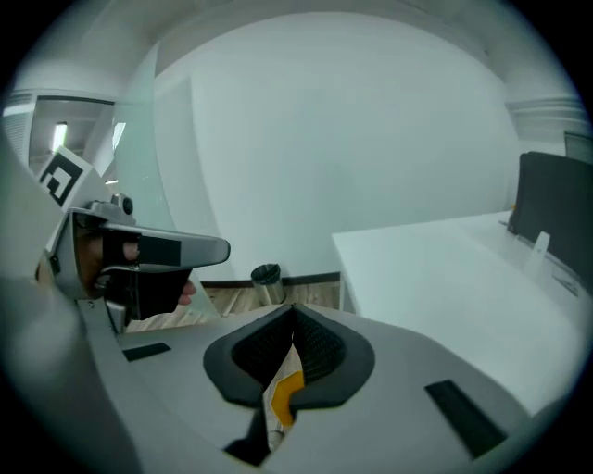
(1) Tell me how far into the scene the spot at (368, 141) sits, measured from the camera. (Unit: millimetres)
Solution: 813 mm.
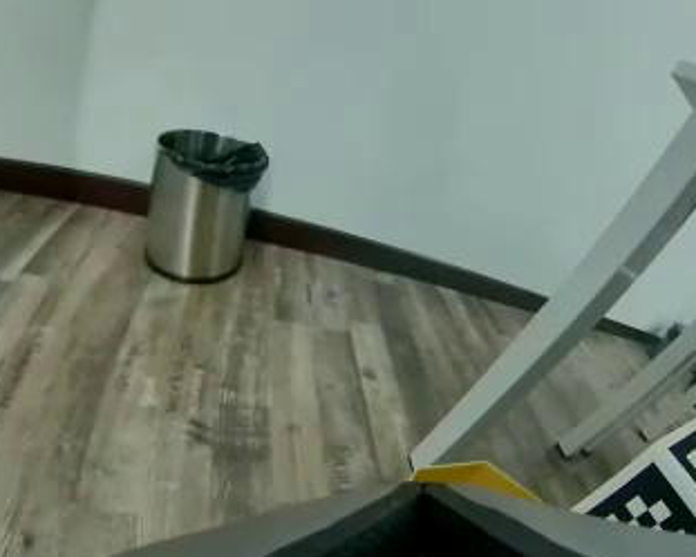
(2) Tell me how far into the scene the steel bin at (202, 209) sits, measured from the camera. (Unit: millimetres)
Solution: 709 mm.
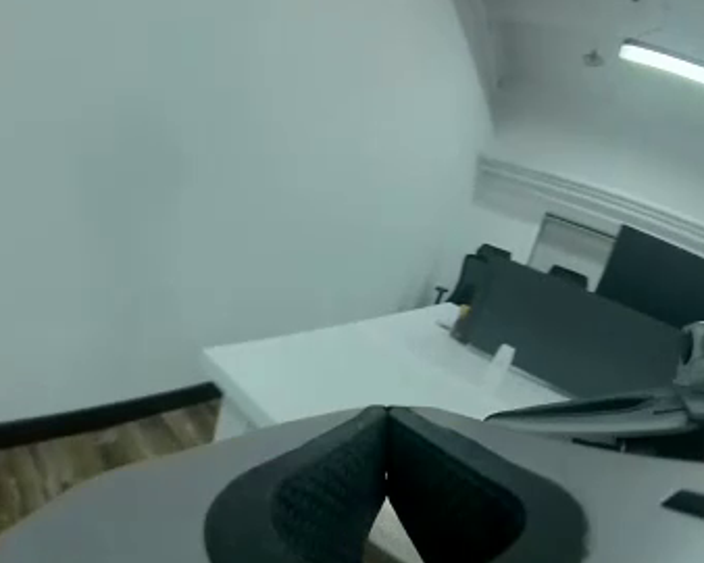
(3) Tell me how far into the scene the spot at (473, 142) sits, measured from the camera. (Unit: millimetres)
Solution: 2895 mm.
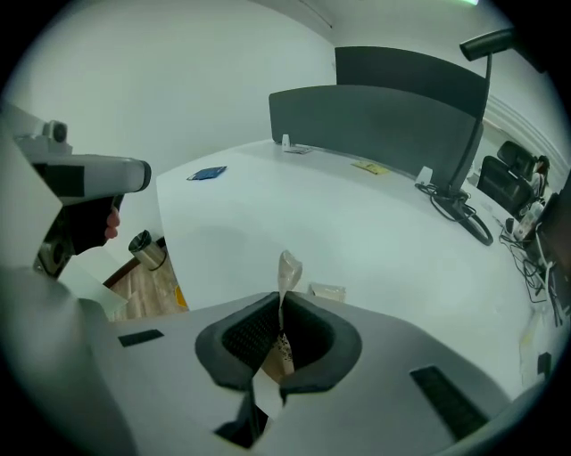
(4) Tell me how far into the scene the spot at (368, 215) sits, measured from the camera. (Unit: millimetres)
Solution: 207 mm.
